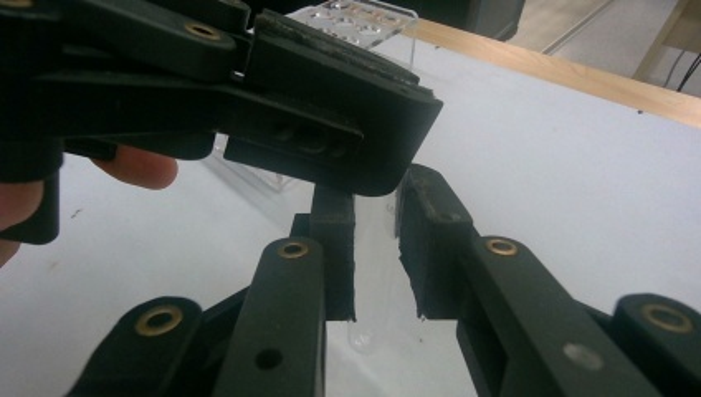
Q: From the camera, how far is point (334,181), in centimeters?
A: 10.1 centimeters from the camera.
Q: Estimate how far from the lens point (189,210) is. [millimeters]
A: It's roughly 239 millimeters from the lens.
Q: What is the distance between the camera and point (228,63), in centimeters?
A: Approximately 7.9 centimeters.
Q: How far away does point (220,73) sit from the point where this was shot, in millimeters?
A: Its depth is about 79 millimeters.
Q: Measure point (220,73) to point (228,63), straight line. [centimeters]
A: I get 0.3 centimeters.
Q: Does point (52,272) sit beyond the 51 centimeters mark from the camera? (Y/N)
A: N
